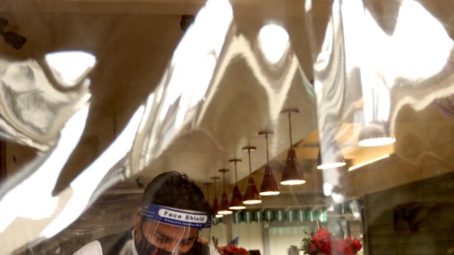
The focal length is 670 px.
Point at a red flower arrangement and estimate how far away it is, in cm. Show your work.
Location: (329, 245)
Edge pixels: (301, 242), (361, 247)
Apparent size = sqrt((361 - 301)**2 + (247 - 242)**2) = 60 px
Physical size ~ 28.6 cm
Distance = focal length * physical size / apparent size = 670 * 28.6 / 60 = 319.4 cm
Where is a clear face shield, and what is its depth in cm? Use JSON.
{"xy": [173, 242], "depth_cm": 208.0}
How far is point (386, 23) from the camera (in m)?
2.62
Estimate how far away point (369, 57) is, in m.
2.68
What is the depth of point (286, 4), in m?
2.61
